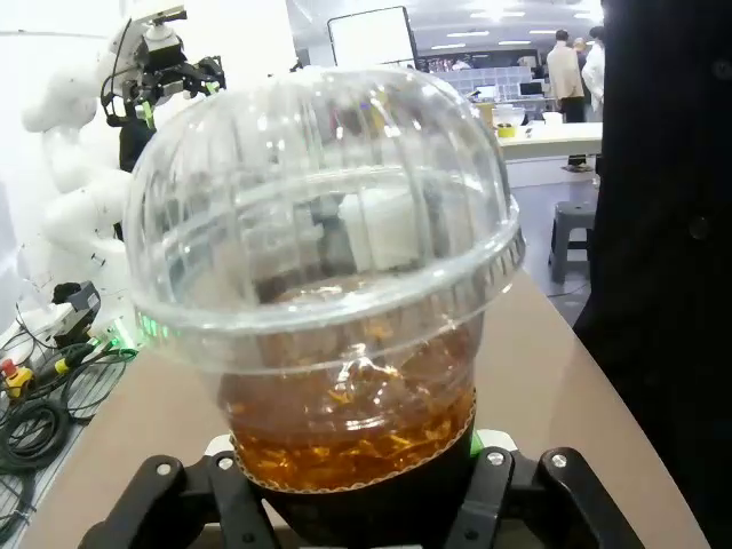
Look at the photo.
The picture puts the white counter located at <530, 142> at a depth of 1688 millimeters.
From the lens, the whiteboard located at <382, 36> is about 4163 millimeters away.
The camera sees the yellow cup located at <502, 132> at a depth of 1808 millimeters.
